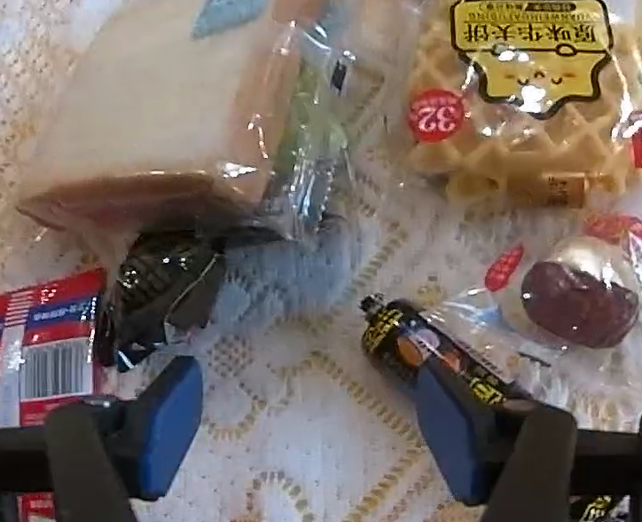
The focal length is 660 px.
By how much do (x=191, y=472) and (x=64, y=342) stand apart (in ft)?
0.229

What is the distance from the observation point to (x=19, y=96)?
0.310 m

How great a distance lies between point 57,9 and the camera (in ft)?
1.097

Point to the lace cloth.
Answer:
[323,460]

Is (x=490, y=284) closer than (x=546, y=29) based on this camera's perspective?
Yes

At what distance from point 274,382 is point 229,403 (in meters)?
0.017

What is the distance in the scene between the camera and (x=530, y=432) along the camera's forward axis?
3.43 inches

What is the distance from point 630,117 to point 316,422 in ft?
0.453

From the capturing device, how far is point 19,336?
23.8 centimetres

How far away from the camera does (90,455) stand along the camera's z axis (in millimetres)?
80

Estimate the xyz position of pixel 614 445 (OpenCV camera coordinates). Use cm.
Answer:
(4.2, 2.7, 8.7)

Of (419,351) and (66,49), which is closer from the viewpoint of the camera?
(419,351)

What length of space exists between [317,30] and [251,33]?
22 mm

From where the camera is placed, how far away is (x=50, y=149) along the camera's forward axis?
24.2cm

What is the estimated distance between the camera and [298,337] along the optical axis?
219 millimetres

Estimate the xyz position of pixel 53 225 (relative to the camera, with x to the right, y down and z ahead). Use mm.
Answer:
(-106, -13, 249)

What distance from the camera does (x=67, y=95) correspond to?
257 mm

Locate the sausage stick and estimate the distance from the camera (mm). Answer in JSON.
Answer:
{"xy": [411, 340], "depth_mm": 186}

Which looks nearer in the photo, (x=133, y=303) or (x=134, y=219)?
(x=133, y=303)
